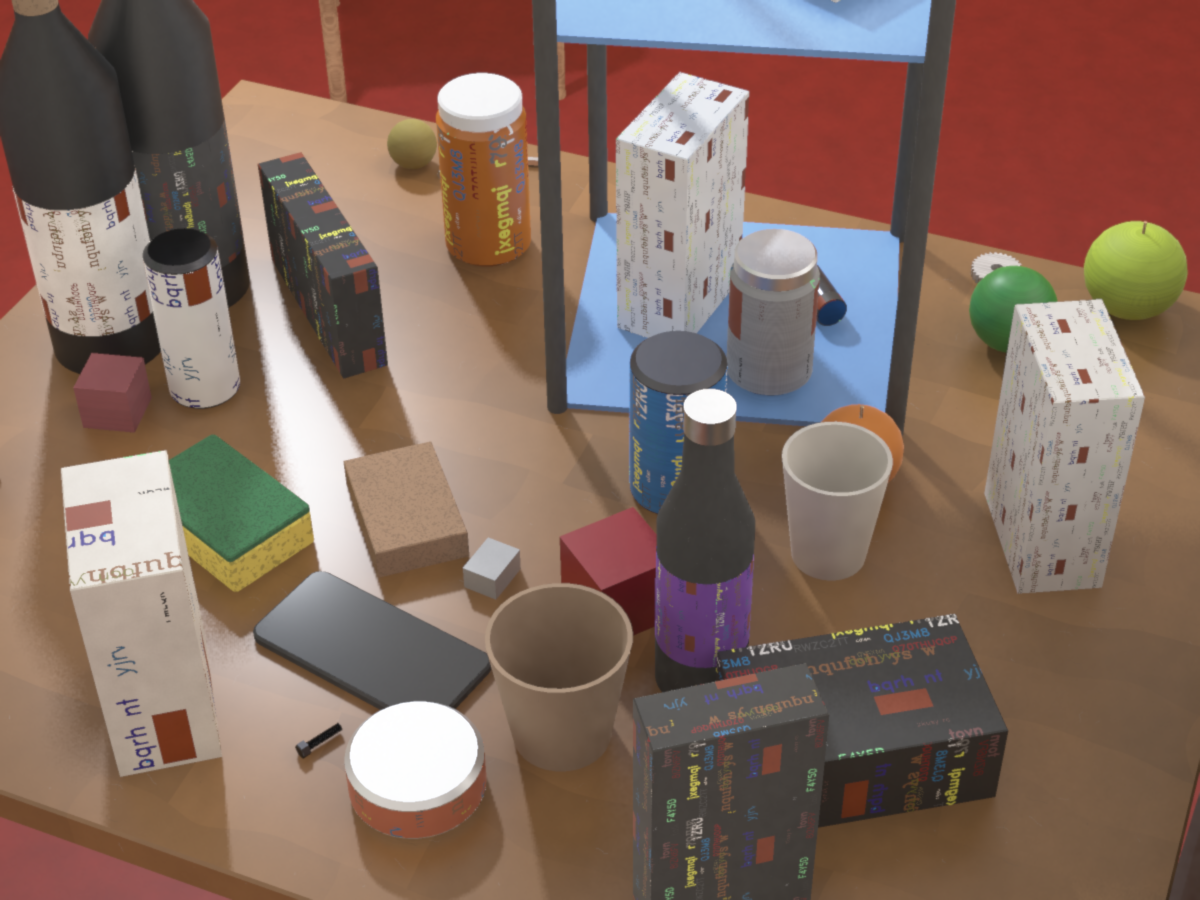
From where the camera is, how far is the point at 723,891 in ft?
3.733

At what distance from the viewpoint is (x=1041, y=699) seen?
1293 millimetres

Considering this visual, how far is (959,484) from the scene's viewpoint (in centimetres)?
144.3

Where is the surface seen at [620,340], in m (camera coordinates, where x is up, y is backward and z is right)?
(0.085, -1.560, 0.016)

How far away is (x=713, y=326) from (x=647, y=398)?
9.26 inches

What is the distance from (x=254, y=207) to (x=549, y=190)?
425 millimetres

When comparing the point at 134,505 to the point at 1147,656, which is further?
the point at 1147,656

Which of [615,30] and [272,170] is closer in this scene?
[615,30]

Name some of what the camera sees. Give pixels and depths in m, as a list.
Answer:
- jar (484, 169): 1.569 m
- box (324, 265): 1.485 m

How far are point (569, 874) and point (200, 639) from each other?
270 mm

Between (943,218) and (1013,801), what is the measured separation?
212.6cm

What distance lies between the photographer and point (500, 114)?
5.070 feet

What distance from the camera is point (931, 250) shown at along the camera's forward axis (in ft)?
5.413

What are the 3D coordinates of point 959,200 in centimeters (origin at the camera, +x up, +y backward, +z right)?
(40.7, -328.9, 58.7)

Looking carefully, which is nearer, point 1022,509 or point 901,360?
point 1022,509

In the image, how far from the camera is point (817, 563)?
1.362m

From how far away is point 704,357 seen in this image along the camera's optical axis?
1.360 metres

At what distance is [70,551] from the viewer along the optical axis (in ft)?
3.818
